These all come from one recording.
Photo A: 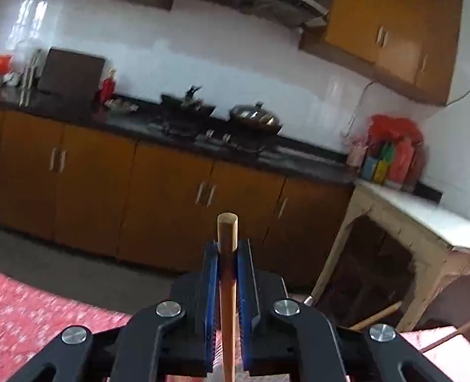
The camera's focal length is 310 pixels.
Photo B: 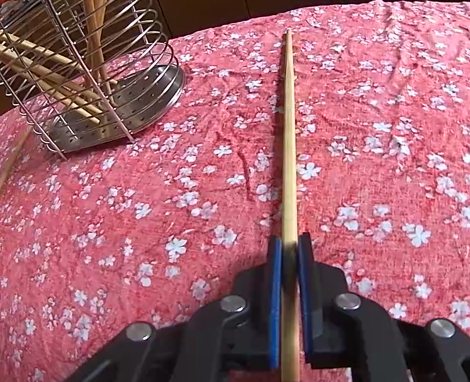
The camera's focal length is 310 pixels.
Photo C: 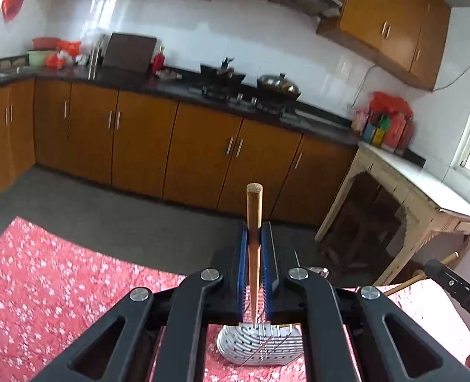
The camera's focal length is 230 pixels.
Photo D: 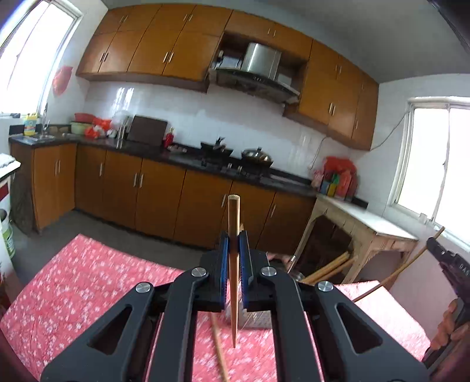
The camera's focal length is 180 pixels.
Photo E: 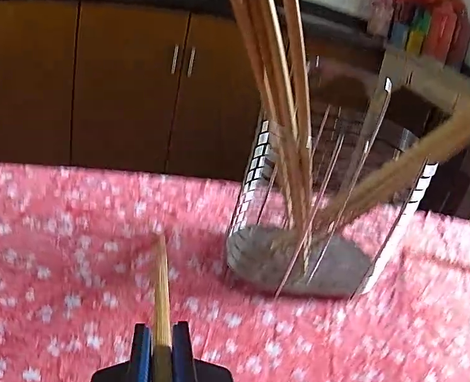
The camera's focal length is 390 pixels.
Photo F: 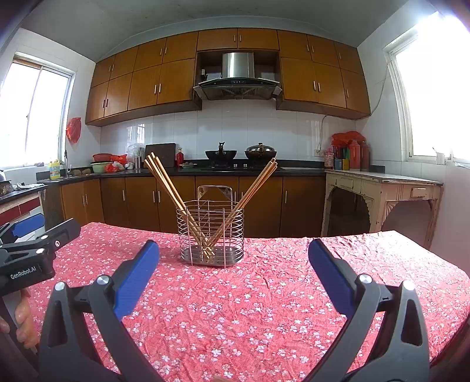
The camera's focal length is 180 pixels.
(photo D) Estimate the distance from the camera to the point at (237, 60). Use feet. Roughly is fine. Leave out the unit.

5

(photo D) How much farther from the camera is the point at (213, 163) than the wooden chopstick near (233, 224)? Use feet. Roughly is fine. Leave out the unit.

5

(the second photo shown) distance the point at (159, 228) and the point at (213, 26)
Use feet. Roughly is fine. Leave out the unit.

4

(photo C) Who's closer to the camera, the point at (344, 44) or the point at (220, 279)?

point at (220, 279)

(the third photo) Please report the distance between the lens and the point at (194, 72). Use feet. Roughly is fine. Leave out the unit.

5

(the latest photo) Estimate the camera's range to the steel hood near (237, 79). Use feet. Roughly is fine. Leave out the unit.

5

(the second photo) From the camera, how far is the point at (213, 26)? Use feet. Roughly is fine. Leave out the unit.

4

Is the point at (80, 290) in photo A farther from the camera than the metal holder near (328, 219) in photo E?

Yes.

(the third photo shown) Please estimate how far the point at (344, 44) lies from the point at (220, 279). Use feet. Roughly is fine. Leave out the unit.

7

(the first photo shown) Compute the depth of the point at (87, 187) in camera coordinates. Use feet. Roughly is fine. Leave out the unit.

5

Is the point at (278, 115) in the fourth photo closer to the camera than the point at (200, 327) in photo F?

No.

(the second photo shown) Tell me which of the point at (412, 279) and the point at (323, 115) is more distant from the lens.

point at (323, 115)

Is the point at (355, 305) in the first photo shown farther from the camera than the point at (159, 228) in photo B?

Yes.

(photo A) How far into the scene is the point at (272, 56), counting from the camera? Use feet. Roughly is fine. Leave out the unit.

6

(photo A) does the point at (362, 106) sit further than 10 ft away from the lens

No.

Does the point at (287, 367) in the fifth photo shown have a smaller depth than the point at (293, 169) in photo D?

Yes.

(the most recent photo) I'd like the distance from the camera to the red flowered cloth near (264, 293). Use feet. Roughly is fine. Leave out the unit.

1

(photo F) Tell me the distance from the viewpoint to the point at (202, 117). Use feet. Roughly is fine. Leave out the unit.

7

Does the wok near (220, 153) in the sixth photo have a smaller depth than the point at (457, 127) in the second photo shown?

No.

